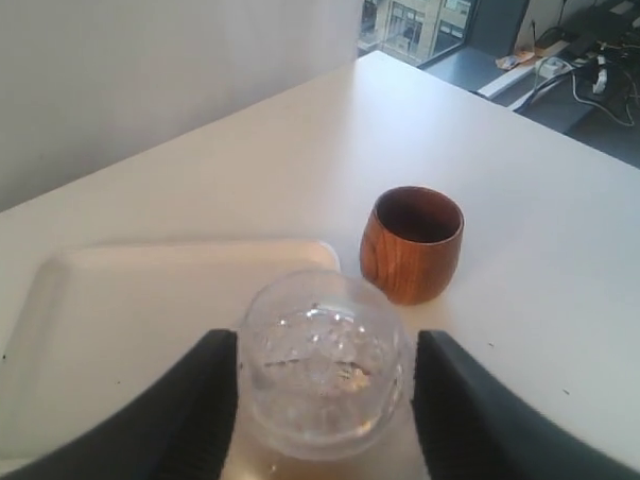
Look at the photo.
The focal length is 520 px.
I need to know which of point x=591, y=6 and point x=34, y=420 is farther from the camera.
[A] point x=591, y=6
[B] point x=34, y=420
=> [A] point x=591, y=6
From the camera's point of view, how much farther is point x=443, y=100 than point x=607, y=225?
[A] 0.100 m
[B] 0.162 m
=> [B] 0.162 m
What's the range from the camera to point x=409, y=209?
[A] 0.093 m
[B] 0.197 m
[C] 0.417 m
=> [C] 0.417 m
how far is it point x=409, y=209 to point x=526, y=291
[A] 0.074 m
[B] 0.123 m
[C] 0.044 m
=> [B] 0.123 m
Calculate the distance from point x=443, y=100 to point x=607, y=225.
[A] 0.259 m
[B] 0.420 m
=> [A] 0.259 m
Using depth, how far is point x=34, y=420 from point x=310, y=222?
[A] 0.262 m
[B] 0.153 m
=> [A] 0.262 m
